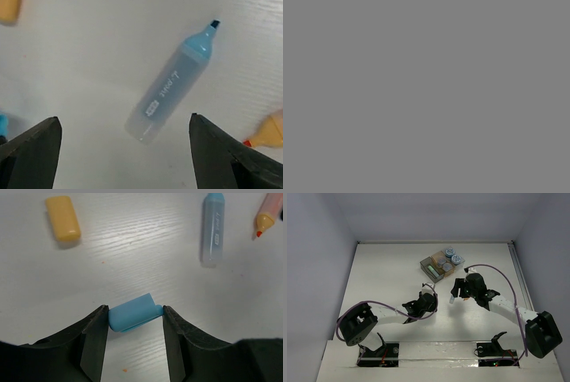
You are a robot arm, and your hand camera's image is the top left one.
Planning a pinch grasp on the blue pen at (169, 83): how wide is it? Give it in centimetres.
It measures about 2.7 centimetres.

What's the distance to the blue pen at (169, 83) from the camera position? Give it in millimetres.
Approximately 224 millimetres.

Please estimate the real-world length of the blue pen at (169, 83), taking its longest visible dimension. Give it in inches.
Somewhere around 4.3 inches.

